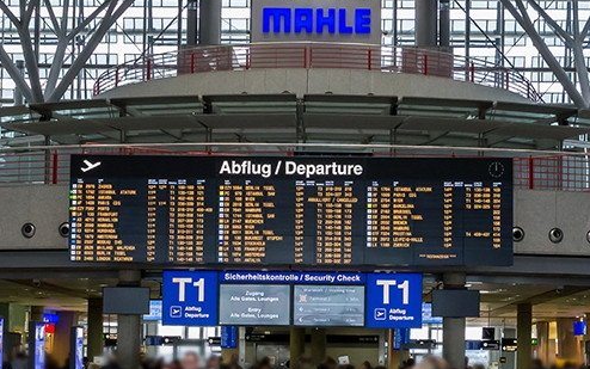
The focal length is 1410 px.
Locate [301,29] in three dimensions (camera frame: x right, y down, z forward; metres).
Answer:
(0.16, -3.86, 35.15)

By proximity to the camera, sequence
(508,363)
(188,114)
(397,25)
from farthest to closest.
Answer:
(397,25) > (508,363) > (188,114)

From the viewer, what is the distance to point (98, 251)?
2302 centimetres

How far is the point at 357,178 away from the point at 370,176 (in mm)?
224

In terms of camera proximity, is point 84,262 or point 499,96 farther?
point 499,96

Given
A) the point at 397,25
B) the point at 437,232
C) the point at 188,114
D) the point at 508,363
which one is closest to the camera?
the point at 437,232

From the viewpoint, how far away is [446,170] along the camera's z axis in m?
22.9

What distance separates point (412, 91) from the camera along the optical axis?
33026 mm

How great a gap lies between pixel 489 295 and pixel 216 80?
815cm

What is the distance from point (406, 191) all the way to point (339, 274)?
79.2 inches

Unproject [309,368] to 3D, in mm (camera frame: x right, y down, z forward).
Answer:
(256, 3150, 24185)

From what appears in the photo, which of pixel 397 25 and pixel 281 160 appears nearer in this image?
pixel 281 160

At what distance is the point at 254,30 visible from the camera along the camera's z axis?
35248mm

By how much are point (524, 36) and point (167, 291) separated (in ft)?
143

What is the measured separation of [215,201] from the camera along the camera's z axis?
75.4 feet

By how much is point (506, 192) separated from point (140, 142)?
12847 millimetres

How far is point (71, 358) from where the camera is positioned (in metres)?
19.4

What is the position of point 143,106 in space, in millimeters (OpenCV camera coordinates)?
(-3441, -1768, 32222)

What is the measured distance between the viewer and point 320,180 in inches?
908

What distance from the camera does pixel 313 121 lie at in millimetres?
30037

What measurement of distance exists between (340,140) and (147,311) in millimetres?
9078

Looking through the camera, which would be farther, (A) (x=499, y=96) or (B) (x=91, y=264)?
(A) (x=499, y=96)

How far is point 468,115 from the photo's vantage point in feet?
107
